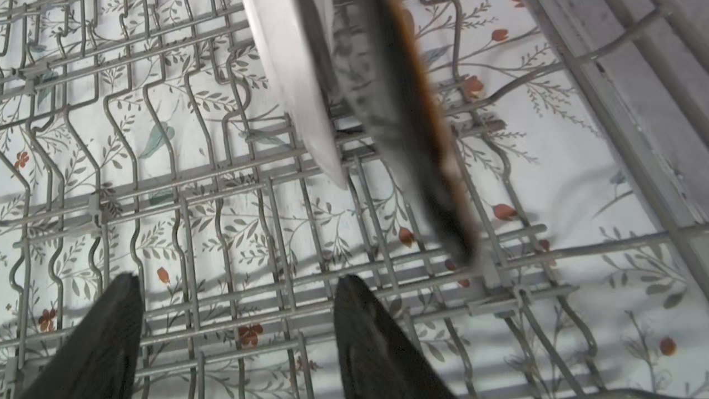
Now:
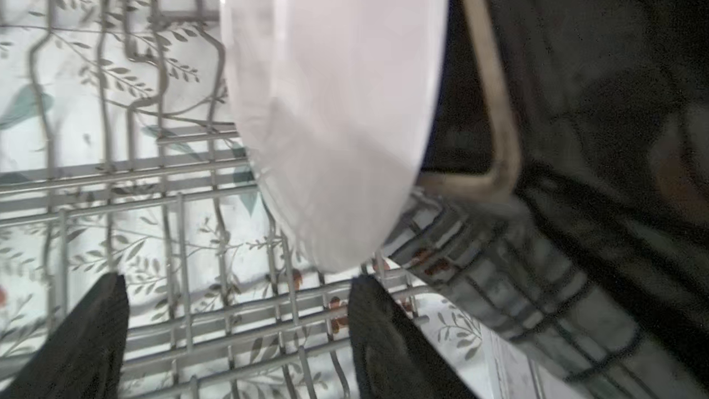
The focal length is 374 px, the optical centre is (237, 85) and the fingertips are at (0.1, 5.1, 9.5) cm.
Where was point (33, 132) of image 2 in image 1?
[164, 155]
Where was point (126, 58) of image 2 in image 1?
[218, 85]
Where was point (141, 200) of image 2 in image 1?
[240, 186]
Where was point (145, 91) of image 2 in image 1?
[234, 105]
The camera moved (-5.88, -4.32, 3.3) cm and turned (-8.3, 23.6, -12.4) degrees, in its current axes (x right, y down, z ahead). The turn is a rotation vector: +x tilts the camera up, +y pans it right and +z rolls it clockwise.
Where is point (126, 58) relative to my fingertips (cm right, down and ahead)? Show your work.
Same point in image 1: (218, 85)
Lens distortion: small
Without the rotation = (218, 85) rotated by (8.3, -23.6, 12.4) degrees = (57, 4)
Parallax in x = 57 − 126 = -69 px
Pixels from centre = 57 − 237 = -180 px
Depth = (focal length × move right − pixels from centre × move ahead) ÷ parallax = (374 × (-5.88) − (-180) × 3.3) ÷ (-69) = (-2199.12 − (-594)) ÷ (-69) = -1605.12 ÷ (-69) = 23.3 cm
Right of the camera = (x − centre x) × depth ÷ focal length = (126 − 237) × 23.3 ÷ 374 = -6.9 cm
Down from the camera = (y − centre y) × depth ÷ focal length = (58 − 85) × 23.3 ÷ 374 = -1.7 cm
Offset = (right, down, depth) − fingertips = (-6.9, -1.7, 23.3) − (0.1, 5.1, 9.5) = (-7.0, -6.8, 13.8) cm
Between the fingers? no
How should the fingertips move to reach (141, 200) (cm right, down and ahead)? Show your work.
Same point in image 1: (240, 186)
Lens distortion: small
Without the rotation = (240, 186) rotated by (8.3, -23.6, 12.4) degrees = (62, 117)
Parallax in y = 117 − 200 = -83 px
Pixels from centre = 117 − 85 = 32 px
Depth = (focal length × move down − pixels from centre × move ahead) ÷ parallax = (374 × (-4.32) − 32 × 3.3) ÷ (-83) = (-1615.68 − 105.6) ÷ (-83) = -1721.28 ÷ (-83) = 20.7 cm
Right of the camera ≈ -5.3 cm
Down from the camera ≈ 5.9 cm
Offset = (right, down, depth) − fingertips = (-5.3, 5.9, 20.7) − (0.1, 5.1, 9.5) = (-5.4, 0.8, 11.2) cm
Between the fingers? no
